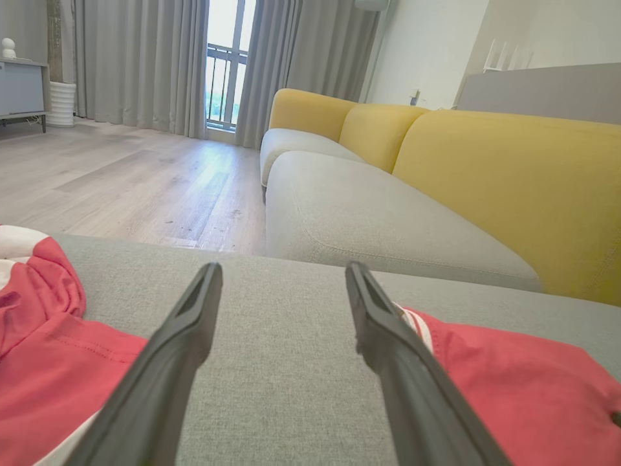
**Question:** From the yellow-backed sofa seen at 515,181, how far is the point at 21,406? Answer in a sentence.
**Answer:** It comes to 107.1 centimeters.

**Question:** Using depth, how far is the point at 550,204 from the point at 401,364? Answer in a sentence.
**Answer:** That's roughly 91.5 centimeters.

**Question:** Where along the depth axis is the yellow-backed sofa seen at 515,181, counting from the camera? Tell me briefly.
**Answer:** 91.2 centimeters from the camera.

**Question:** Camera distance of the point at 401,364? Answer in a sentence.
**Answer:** The camera is 7.1 centimeters from the point at 401,364.

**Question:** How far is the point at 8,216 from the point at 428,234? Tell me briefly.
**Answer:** About 140.1 centimeters apart.

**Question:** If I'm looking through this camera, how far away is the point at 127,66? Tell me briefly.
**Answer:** 309.1 centimeters from the camera.

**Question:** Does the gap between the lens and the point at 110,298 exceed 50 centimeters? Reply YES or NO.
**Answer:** NO

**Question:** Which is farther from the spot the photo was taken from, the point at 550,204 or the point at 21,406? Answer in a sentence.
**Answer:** I'd go with the point at 550,204.

